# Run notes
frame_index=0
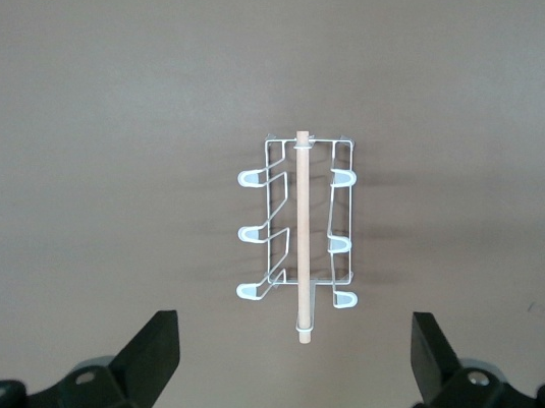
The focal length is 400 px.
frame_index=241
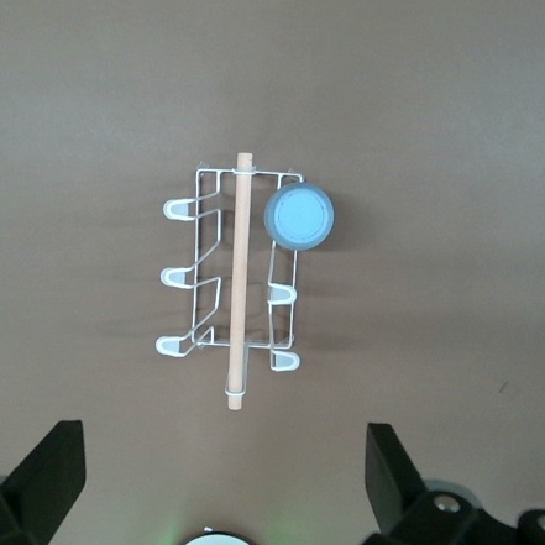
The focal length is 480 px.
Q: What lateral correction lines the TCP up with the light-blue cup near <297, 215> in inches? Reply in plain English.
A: Something like 2.0 in right.
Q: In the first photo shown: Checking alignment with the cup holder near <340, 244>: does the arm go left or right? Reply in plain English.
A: For the cup holder near <340, 244>, it's right.
